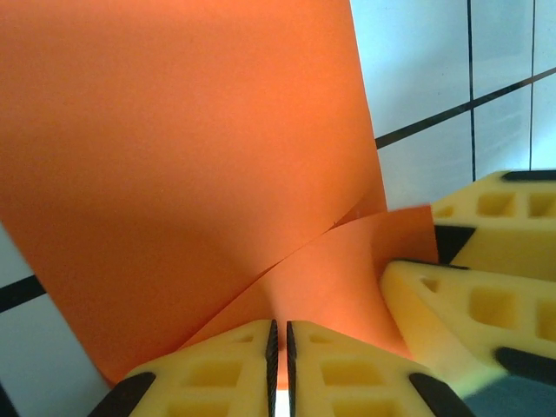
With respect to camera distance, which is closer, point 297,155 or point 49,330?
point 49,330

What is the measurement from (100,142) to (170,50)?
24 millimetres

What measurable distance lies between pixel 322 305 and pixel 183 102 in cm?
7.1

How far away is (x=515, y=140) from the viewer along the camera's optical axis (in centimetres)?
21.6

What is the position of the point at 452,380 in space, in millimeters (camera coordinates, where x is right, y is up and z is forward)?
(45, -43, 87)

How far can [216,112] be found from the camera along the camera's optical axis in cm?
7.8

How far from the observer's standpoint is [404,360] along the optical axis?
6.8cm

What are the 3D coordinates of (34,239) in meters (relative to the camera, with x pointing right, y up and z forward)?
(-0.041, -0.005, 0.058)

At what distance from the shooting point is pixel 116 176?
0.215ft

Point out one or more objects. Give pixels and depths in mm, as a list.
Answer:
- paper (190,156): 75 mm

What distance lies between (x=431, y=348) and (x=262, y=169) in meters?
0.066

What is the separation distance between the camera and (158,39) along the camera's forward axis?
0.223ft

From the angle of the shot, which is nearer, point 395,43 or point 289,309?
point 289,309

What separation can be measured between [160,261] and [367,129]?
0.079 m

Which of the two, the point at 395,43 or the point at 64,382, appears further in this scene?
the point at 395,43

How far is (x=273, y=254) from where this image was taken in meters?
0.094

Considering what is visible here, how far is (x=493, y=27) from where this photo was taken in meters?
0.174

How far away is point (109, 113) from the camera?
63 mm
